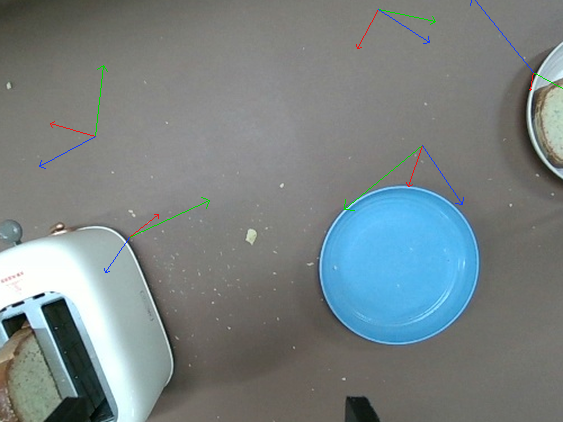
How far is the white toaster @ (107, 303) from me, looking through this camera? 42.3 cm.
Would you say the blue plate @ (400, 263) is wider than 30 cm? Nope.
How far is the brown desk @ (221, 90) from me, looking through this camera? 54.5 cm.
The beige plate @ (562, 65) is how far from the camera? 52.6 cm.
